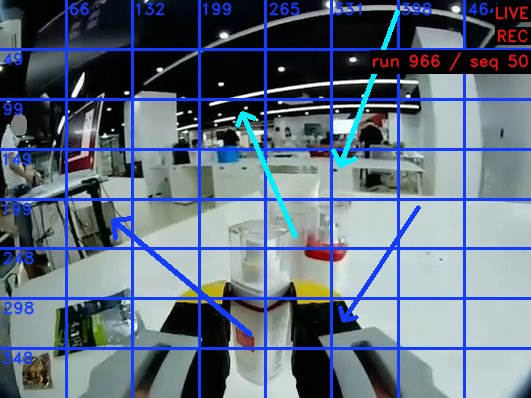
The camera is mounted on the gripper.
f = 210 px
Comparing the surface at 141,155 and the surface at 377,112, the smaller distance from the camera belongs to the surface at 141,155.
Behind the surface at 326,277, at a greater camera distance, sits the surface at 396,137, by 4.33 m.
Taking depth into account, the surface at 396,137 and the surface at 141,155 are 6.10 m apart.
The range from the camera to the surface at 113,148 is 4.34 m.
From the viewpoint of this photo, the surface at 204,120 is 5.09 m away.
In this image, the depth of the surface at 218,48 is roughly 2.92 m.
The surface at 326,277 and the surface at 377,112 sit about 5.85 m from each other.
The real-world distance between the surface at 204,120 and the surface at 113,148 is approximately 2.55 m.
